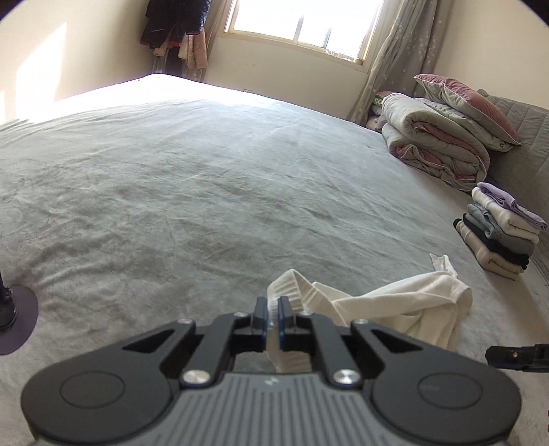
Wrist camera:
1. Let me know the depth of the pillow near (470,107).
approx. 0.72 m
2. What distance is pixel (135,153) from the camera at?
approx. 0.42 m
3. Which is the closer of the two, pixel (240,78) or pixel (439,308)?
pixel (439,308)
4. What's the range from the camera to pixel (327,91)?
approx. 2.12 m
5. Is pixel (314,340) farther from the camera than pixel (164,316)? True or false?
false
6. Give the depth of pixel (125,175) relative to the camera.
approx. 0.36 m
